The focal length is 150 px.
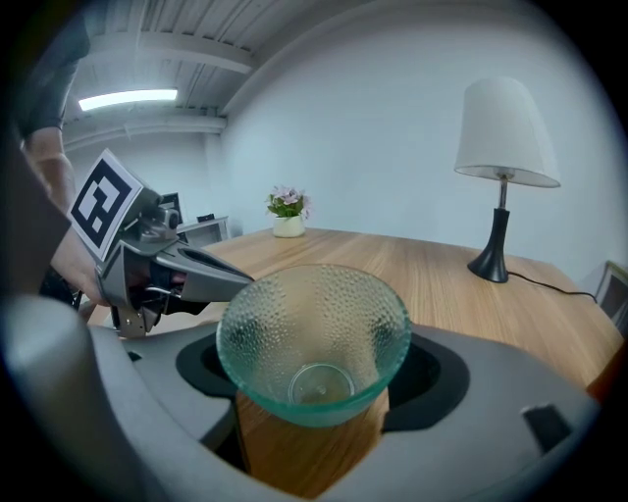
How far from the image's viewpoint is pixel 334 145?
0.959m

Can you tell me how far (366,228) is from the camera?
1037 mm

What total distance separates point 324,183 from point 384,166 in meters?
0.471

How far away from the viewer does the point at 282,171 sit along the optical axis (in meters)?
1.335

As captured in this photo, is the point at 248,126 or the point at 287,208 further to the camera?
the point at 248,126

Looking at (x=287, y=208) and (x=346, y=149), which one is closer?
(x=287, y=208)

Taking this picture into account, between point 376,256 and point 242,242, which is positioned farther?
point 242,242

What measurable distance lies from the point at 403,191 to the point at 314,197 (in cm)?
69.1

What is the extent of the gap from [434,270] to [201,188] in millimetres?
3285

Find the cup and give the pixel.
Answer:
(311, 339)

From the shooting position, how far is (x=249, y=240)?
51.4 centimetres

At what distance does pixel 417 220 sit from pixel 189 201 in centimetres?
326.7

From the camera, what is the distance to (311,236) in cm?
51.3

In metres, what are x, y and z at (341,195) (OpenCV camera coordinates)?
(0.207, -0.395, 1.066)

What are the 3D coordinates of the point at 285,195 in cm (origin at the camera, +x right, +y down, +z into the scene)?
(-9.3, -16.9, 45.5)

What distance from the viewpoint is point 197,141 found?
1941 millimetres

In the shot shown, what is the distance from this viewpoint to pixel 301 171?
3.951 ft

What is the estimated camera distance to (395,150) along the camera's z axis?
734 mm
